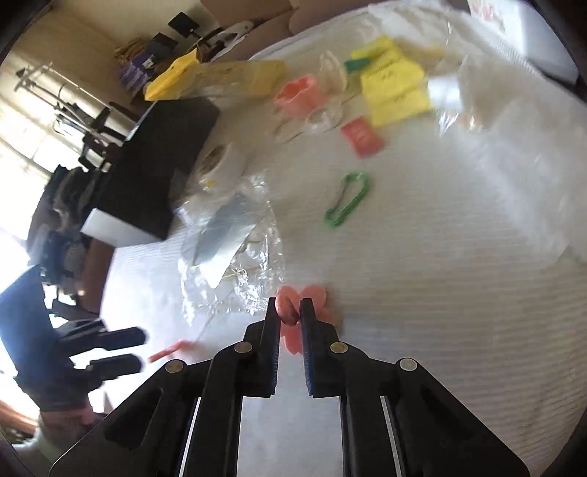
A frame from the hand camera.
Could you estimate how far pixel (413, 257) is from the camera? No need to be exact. 11 centimetres.
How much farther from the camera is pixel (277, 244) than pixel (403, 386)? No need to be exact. 12 centimetres.
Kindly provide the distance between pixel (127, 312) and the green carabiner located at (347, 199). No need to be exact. 39 centimetres.
